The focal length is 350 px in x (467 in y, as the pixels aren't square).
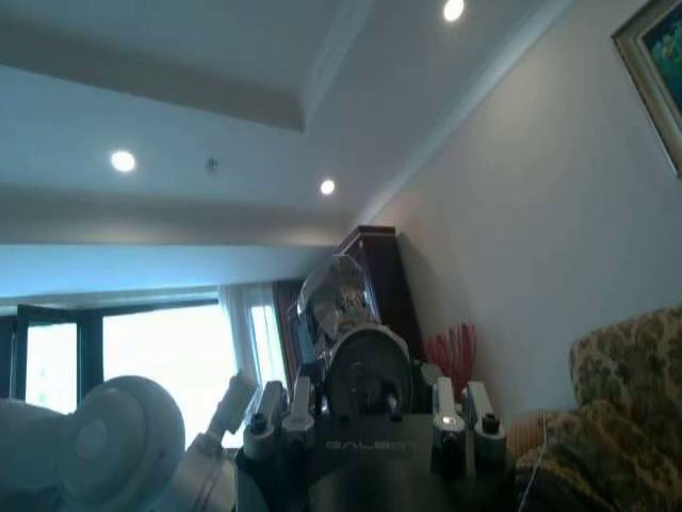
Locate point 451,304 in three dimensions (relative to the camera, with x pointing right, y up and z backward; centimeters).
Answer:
(82.2, -24.9, -269.0)

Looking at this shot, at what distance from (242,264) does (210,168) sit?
106.1cm

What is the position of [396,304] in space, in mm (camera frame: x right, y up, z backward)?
(427, -265, -2873)

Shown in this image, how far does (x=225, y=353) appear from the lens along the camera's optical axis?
12.997 ft

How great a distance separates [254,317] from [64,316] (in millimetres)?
1800

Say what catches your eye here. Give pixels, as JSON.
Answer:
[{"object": "cup", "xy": [338, 299]}]

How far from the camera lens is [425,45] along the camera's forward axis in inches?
86.75

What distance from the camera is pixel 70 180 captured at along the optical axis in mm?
2219

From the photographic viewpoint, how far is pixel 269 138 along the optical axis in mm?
2446

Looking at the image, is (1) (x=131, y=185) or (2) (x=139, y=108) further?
(1) (x=131, y=185)

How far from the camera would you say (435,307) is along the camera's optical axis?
2.825 m

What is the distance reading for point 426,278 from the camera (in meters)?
2.908

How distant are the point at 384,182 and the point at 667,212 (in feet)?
6.931

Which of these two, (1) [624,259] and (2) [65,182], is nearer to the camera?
(1) [624,259]

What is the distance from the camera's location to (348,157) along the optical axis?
9.538 feet

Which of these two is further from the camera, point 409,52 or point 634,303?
point 409,52

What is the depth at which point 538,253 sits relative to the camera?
213.6 cm

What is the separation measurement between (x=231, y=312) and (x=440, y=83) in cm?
286.5
